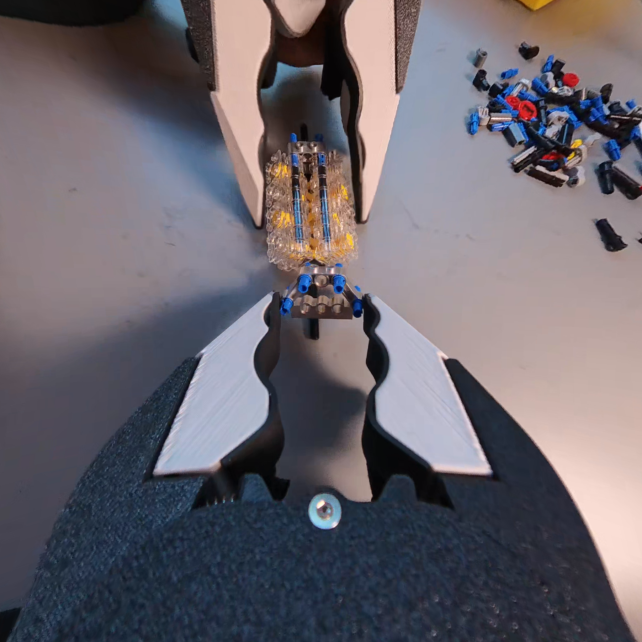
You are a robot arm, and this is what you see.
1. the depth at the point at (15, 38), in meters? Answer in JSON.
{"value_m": 0.221}
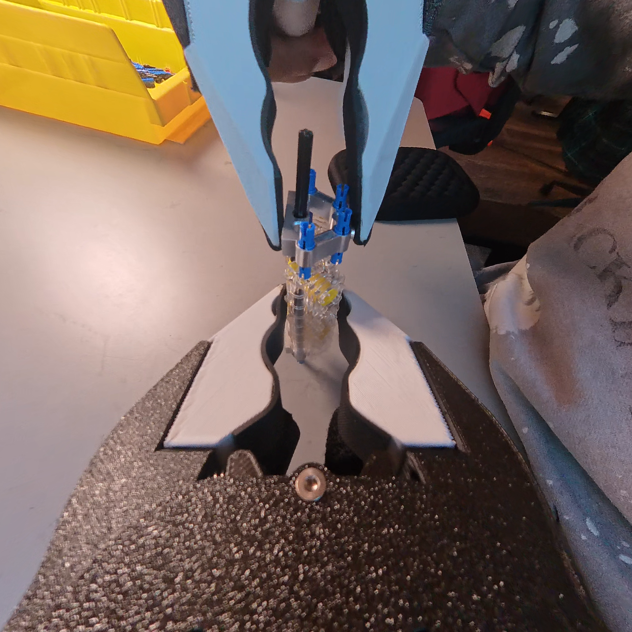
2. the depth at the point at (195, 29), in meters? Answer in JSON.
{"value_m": 0.078}
